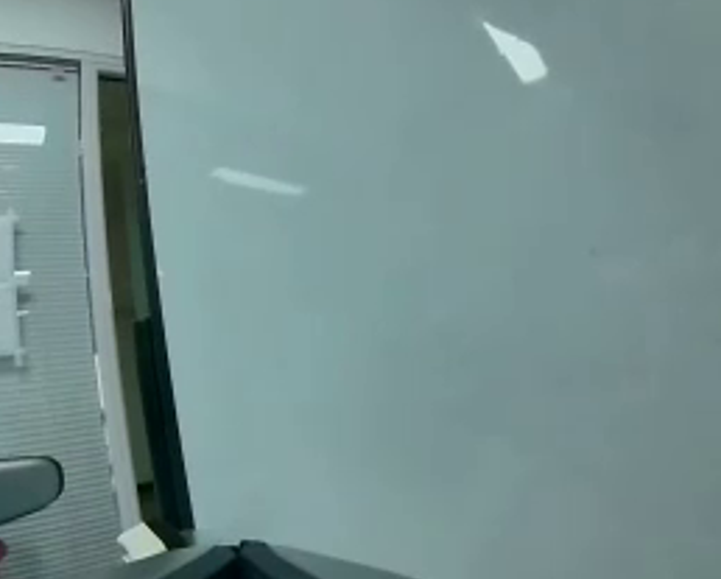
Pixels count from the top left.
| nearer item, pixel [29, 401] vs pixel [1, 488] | pixel [1, 488] |
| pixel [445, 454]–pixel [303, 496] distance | 87 millimetres |
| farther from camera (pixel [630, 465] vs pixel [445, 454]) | pixel [445, 454] |
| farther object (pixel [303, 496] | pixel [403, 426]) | pixel [303, 496] |
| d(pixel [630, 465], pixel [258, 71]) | 238 millimetres |
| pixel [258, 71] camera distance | 219 millimetres |
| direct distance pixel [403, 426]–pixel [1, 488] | 165 millimetres |
